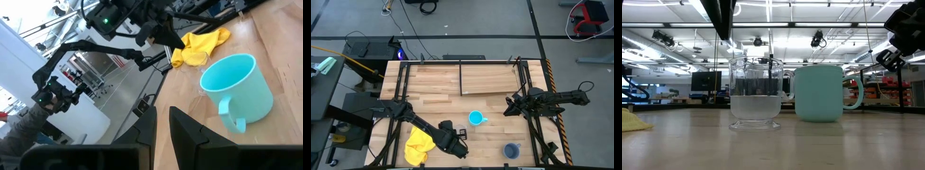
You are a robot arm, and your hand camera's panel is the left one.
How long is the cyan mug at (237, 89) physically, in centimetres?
~11 cm
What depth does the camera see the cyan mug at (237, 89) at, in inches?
~8 in
